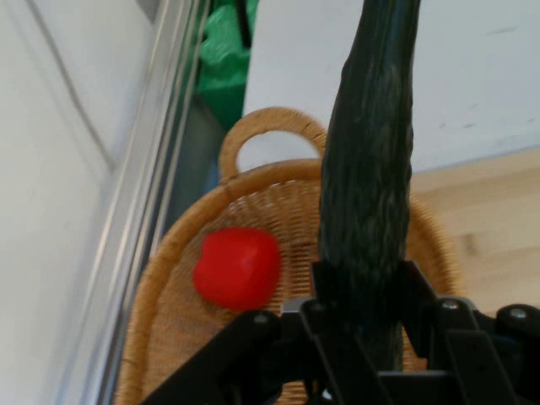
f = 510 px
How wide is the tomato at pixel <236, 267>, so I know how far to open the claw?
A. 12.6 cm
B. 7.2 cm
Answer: B
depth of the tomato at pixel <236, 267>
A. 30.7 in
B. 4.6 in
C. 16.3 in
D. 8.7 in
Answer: C
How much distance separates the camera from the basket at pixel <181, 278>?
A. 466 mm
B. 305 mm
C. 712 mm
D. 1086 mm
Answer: A
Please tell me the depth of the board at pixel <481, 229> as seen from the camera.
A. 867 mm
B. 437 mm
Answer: B
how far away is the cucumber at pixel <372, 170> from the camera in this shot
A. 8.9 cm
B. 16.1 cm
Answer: B
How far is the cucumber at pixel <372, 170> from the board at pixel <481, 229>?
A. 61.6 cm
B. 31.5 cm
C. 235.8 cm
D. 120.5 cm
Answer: B
